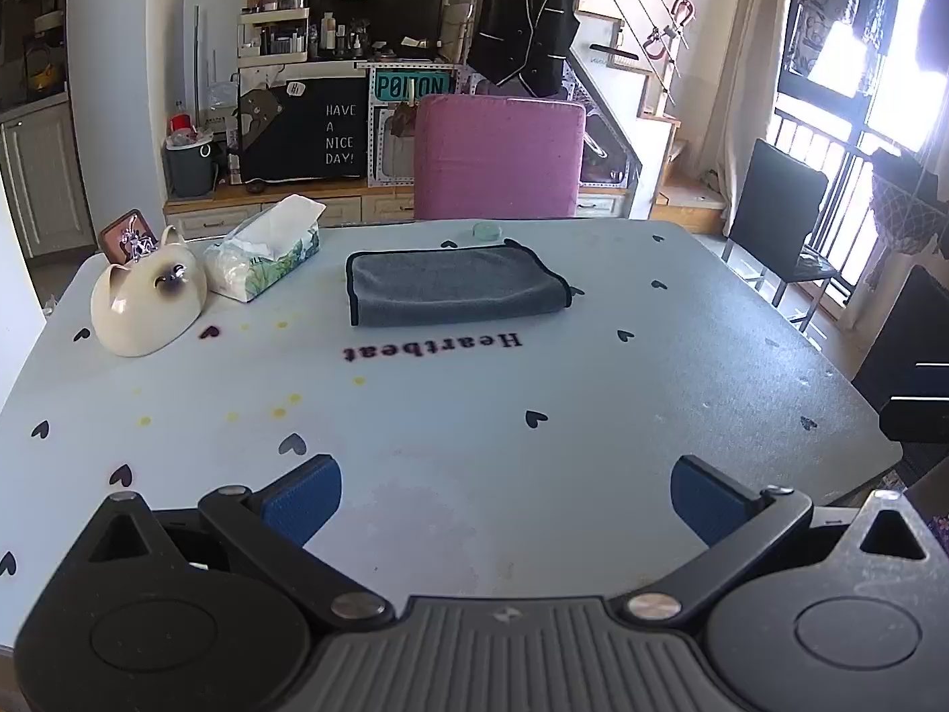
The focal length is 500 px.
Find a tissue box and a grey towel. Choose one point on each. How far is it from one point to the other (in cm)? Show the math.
Tissue box: pixel (266, 248), depth ≈ 61.8 cm
Grey towel: pixel (453, 285), depth ≈ 69.4 cm
Offset across the image ≈ 25.7 cm
Depth offset = 69.4 - 61.8 = 7.6 cm
Total distance = sqrt(offset across the image^2 + depth offset^2) = sqrt(25.7^2 + 7.6^2) = 26.8 cm
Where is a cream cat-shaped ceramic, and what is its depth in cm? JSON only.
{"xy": [147, 299], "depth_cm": 48.4}
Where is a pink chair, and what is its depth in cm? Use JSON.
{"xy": [500, 158], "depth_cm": 203.3}
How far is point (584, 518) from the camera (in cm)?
43.5
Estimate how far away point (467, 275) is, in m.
0.723
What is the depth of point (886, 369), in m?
1.018
